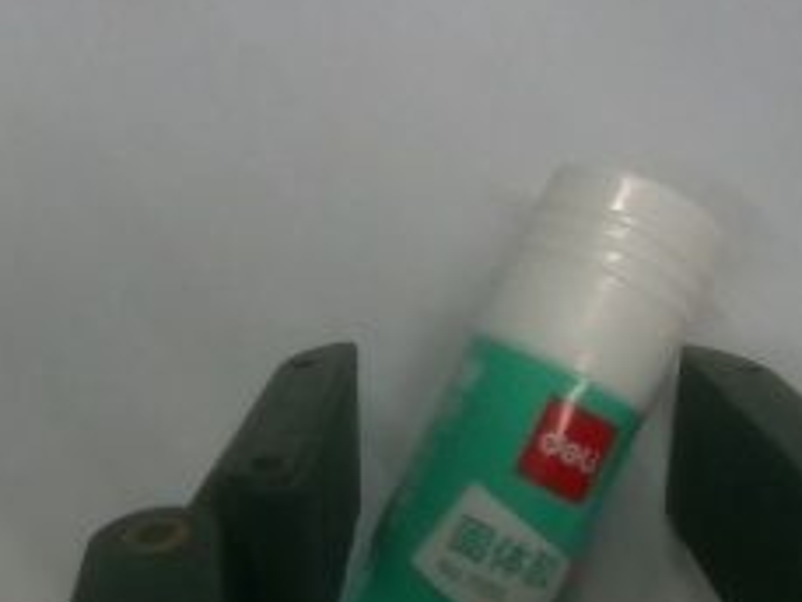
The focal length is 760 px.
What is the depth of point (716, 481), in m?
0.083
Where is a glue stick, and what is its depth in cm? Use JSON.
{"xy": [586, 320], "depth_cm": 9.3}
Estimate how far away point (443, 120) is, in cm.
12.4
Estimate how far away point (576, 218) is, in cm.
9.9
